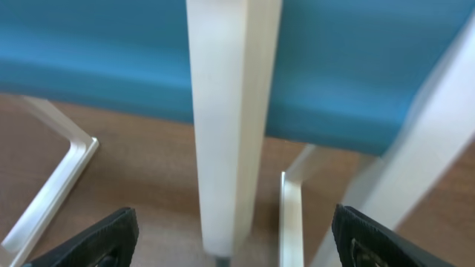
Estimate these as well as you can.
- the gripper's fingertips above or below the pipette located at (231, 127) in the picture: below
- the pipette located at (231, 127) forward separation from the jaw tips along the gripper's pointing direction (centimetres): 0.5
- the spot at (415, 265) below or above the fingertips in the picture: below
